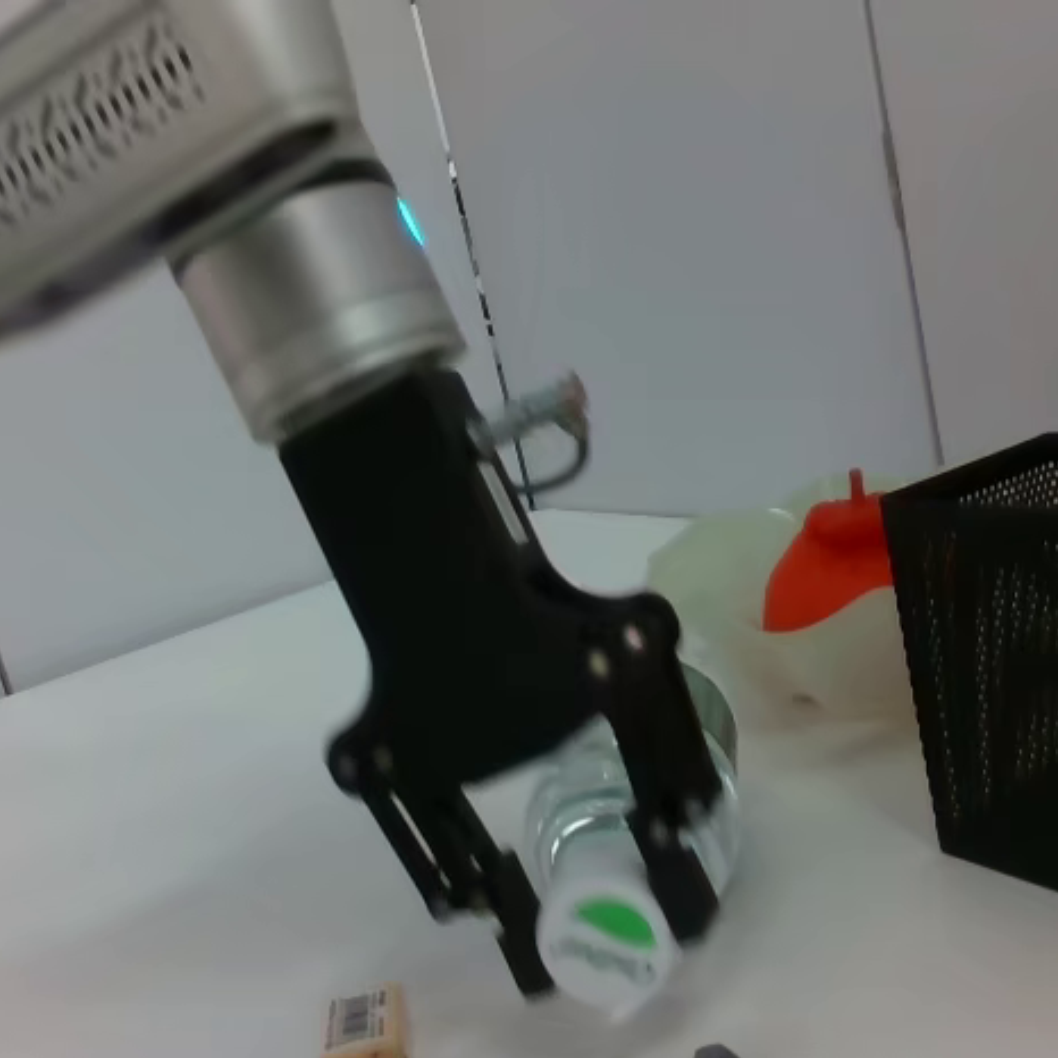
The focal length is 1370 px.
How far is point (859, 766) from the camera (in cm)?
48.1
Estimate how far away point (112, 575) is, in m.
0.909
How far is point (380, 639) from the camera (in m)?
0.314
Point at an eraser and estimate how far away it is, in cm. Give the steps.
Position in the image: (362, 1056)
Edge pixels: (328, 1036), (405, 1036)
Size in pixels = 405 − 328 = 77 px
Real size ≈ 2.1 cm
Depth = focal length × real size / size in pixels = 1370 × 2.1 / 77 = 37.4 cm
